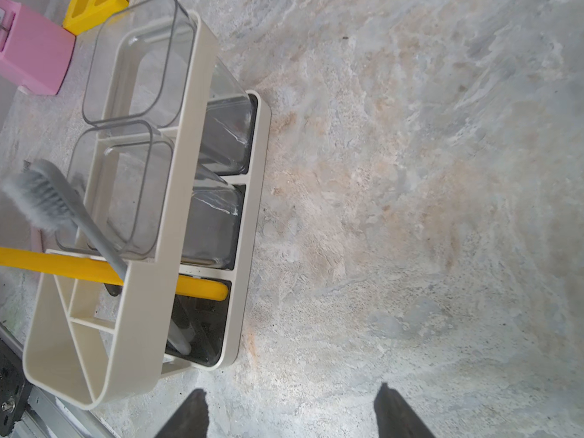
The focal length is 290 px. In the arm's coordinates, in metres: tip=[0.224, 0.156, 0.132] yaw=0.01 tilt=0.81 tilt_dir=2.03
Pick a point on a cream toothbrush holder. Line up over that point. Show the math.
Cream toothbrush holder: pixel (142, 302)
Spot straight below the gripper: (364, 357)
Offset right in the picture ≈ -0.096 m
Offset up in the picture ≈ 0.031 m
Picture right, in the arm's axes = (cos(yaw), sin(yaw)) = (cos(0.01), sin(0.01)) = (1.000, 0.010)
Picture up, in the arm's axes = (-sin(yaw), cos(yaw)) = (-0.010, 1.000)
Move = offset right × picture right + offset up × picture up = -0.096 × (1.000, 0.010) + 0.031 × (-0.010, 1.000) = (-0.096, 0.030) m
New position = tip + move = (0.224, 0.156) + (-0.096, 0.030) = (0.128, 0.186) m
Length of the move = √((-0.096)² + 0.030²) = 0.101 m
Lined up before the move (within 0.02 m)? 0.101 ≥ 0.02, so no
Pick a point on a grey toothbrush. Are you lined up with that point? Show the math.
Grey toothbrush: pixel (72, 204)
Spot straight below the gripper: (364, 357)
Offset right in the picture ≈ -0.093 m
Offset up in the picture ≈ 0.068 m
Picture right, in the arm's axes = (cos(yaw), sin(yaw)) = (cos(0.01), sin(0.01)) = (1.000, 0.010)
Picture up, in the arm's axes = (-sin(yaw), cos(yaw)) = (-0.010, 1.000)
Move = offset right × picture right + offset up × picture up = -0.093 × (1.000, 0.010) + 0.068 × (-0.010, 1.000) = (-0.094, 0.067) m
New position = tip + move = (0.224, 0.156) + (-0.094, 0.067) = (0.130, 0.223) m
Length of the move = √((-0.094)² + 0.067²) = 0.115 m
Lined up (within 0.02 m)? 0.115 ≥ 0.02, so no
